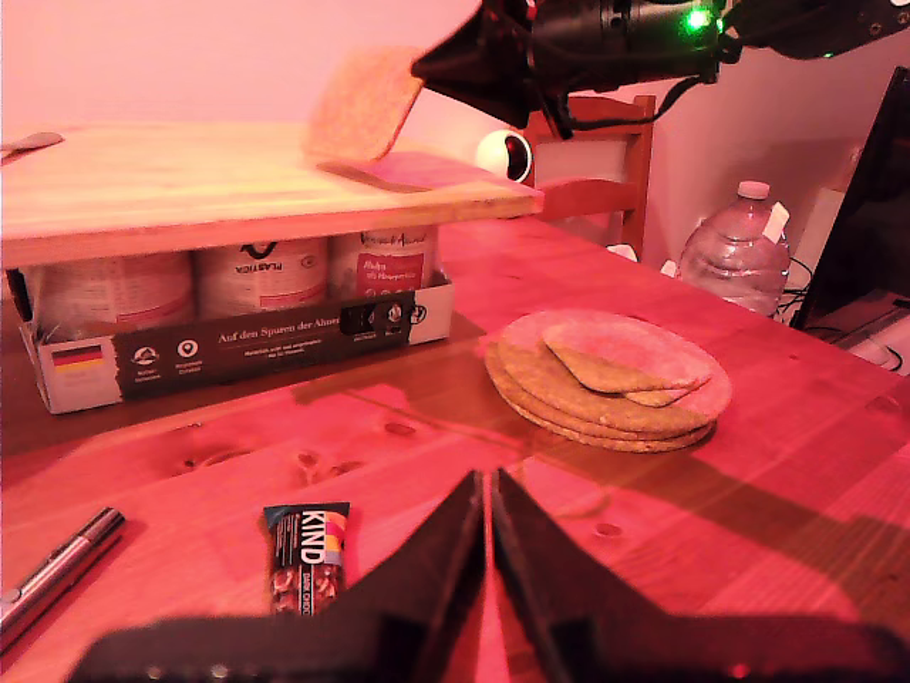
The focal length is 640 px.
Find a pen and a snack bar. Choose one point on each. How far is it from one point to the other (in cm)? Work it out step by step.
Pen: at (59, 569), depth ≈ 30.0 cm
Snack bar: at (307, 555), depth ≈ 32.4 cm
Difference in the image plane ≈ 11.0 cm
Depth difference = 32.4 - 30.0 = 2.4 cm
Total distance = √(difference in the image plane² + depth difference²) = √(11.0² + 2.4²) = 11.3 cm
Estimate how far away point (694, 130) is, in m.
1.345
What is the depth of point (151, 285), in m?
0.428
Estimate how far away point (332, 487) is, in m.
0.394
